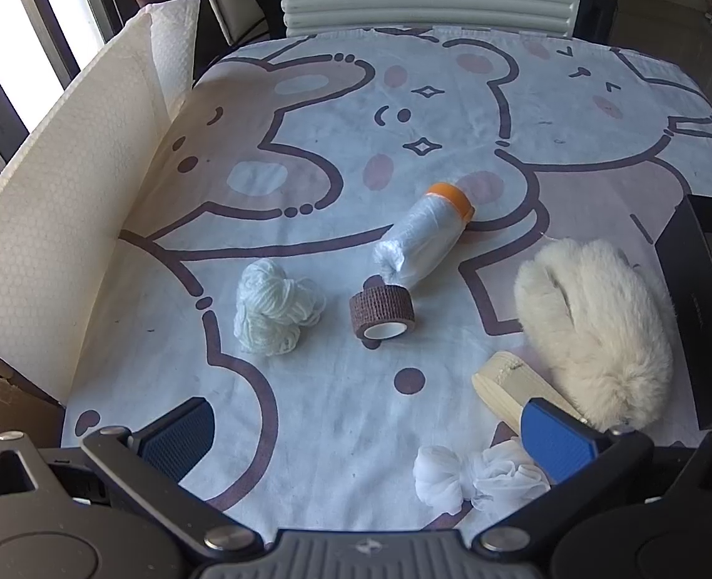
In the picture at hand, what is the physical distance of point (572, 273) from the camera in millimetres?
294

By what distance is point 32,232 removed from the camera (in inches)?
11.89

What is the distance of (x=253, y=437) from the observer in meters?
0.31

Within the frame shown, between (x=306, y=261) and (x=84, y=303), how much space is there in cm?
21.5

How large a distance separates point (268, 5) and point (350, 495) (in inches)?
26.36

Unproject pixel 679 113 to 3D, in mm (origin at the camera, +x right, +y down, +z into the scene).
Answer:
(420, -231, 470)

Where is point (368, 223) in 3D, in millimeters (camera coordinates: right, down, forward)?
(11, -56, 399)

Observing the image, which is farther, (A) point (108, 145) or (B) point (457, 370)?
(A) point (108, 145)

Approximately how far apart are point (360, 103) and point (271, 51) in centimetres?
19.2

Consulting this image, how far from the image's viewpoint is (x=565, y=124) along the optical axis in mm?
456

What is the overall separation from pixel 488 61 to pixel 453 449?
18.80 inches

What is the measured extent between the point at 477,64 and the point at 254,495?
1.751 feet

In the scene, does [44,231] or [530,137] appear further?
[530,137]

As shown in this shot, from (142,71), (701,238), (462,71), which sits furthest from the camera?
(462,71)

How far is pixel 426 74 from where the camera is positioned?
522 mm

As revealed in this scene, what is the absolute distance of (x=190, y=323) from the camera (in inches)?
14.40

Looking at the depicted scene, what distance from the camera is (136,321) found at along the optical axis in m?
0.38

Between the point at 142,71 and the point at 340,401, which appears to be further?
the point at 142,71

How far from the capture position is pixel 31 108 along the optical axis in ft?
1.31

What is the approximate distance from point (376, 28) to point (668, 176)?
1.397ft

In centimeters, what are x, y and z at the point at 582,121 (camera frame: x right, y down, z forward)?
(25.5, -19.1, 46.0)

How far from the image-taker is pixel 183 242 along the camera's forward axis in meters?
0.42

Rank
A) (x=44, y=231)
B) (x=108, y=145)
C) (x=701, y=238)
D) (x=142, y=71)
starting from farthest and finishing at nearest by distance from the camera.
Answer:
(x=142, y=71) > (x=108, y=145) > (x=44, y=231) > (x=701, y=238)
